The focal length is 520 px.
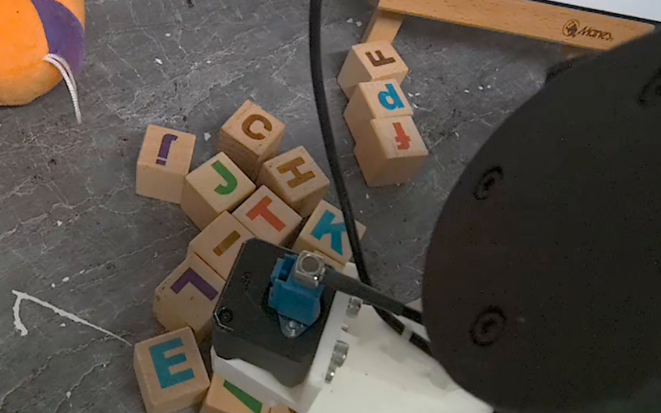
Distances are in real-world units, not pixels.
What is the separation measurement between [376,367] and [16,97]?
0.798 feet

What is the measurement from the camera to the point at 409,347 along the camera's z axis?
0.163 meters

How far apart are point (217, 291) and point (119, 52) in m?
0.194

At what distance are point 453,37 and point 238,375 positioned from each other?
1.248 feet

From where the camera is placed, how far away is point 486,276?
0.316 feet

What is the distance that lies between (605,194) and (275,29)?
1.192 ft

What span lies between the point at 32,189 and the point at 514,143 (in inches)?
10.50

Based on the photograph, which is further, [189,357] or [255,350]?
[189,357]

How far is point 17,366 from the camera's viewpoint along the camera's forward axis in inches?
8.93

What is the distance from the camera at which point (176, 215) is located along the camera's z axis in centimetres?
30.4

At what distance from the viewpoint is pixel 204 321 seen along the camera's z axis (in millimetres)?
246

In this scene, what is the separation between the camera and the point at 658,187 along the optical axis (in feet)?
0.264

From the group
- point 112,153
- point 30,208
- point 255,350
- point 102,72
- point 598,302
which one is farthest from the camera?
point 102,72

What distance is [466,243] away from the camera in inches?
4.08

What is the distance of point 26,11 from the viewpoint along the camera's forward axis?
245 mm

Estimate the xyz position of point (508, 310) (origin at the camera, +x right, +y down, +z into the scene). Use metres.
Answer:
(0.026, 0.016, 0.089)

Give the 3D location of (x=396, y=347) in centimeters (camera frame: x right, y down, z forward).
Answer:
(1.8, 3.9, 16.2)

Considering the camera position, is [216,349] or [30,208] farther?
[30,208]

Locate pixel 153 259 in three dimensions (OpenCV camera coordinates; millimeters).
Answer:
(-101, 28, 284)

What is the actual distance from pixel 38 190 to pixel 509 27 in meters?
0.333

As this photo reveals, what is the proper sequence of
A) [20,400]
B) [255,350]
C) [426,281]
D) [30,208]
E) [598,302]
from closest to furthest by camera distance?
[598,302] → [426,281] → [255,350] → [20,400] → [30,208]

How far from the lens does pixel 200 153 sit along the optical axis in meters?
0.333

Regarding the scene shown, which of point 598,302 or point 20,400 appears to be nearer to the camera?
point 598,302
